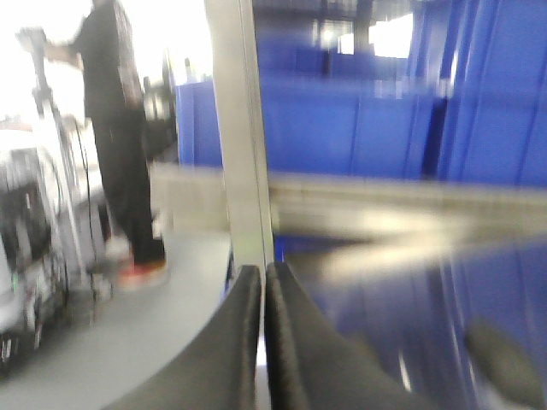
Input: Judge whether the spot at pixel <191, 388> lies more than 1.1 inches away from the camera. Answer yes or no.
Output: yes
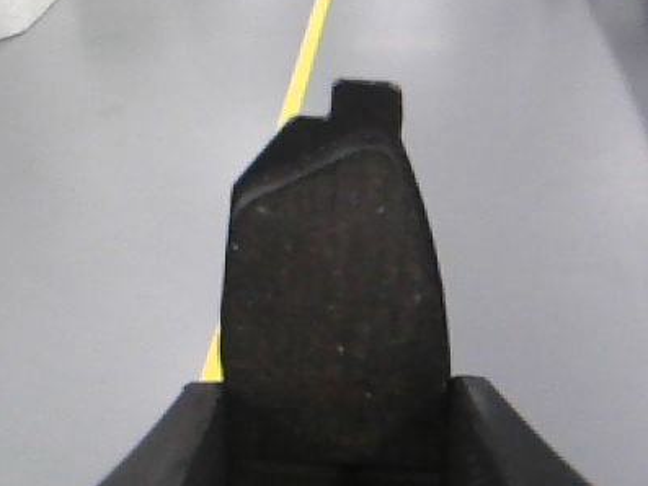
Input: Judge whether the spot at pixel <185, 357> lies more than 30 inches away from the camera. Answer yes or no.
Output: yes
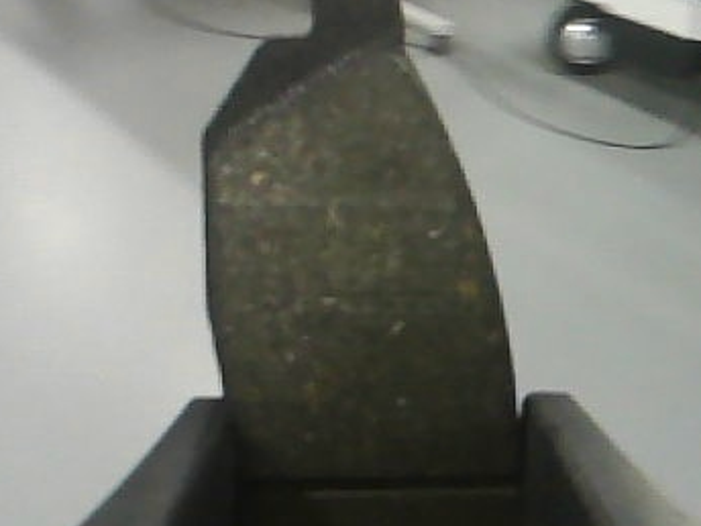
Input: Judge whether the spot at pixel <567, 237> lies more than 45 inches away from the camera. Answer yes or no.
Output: yes
